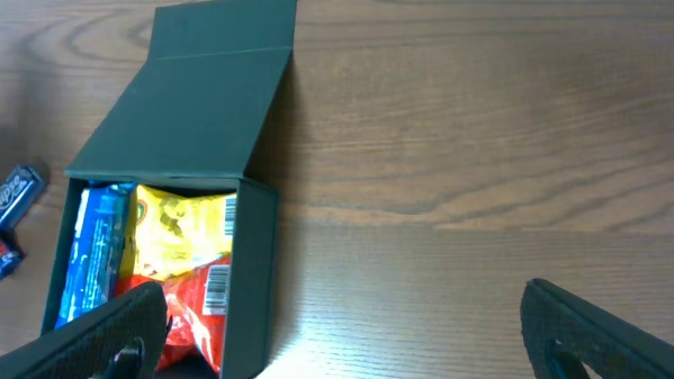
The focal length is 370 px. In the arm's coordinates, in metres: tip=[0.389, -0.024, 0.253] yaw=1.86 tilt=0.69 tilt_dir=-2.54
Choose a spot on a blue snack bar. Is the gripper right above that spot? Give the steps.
Blue snack bar: at (96, 253)
Spot straight below the gripper: (407, 270)
Gap right in the picture ≈ -0.287 m
Gap up in the picture ≈ 0.014 m
Picture right, in the arm's axes = (cos(yaw), sin(yaw)) = (cos(1.86), sin(1.86)) = (-0.285, 0.958)
Picture up, in the arm's axes = (-sin(yaw), cos(yaw)) = (-0.958, -0.285)
Move = gap right · picture right + gap up · picture up = -0.287 · (-0.285, 0.958) + 0.014 · (-0.958, -0.285) = (0.068, -0.279) m
Target = tip + move = (0.389, -0.024) + (0.068, -0.279) = (0.457, -0.303) m
Distance to move = √(0.068² + (-0.279)²) = 0.287 m
Lined up (within 0.02 m)? 0.287 ≥ 0.02, so no
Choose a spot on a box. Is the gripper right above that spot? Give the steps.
Box: at (173, 141)
Spot straight below the gripper: (407, 270)
Gap right in the picture ≈ -0.215 m
Gap up in the picture ≈ 0.122 m
Picture right, in the arm's axes = (cos(yaw), sin(yaw)) = (cos(1.86), sin(1.86)) = (-0.285, 0.958)
Picture up, in the arm's axes = (-sin(yaw), cos(yaw)) = (-0.958, -0.285)
Move = gap right · picture right + gap up · picture up = -0.215 · (-0.285, 0.958) + 0.122 · (-0.958, -0.285) = (-0.056, -0.241) m
Target = tip + move = (0.389, -0.024) + (-0.056, -0.241) = (0.333, -0.265) m
Distance to move = √((-0.056)² + (-0.241)²) = 0.247 m
Lined up (within 0.02 m)? 0.247 ≥ 0.02, so no
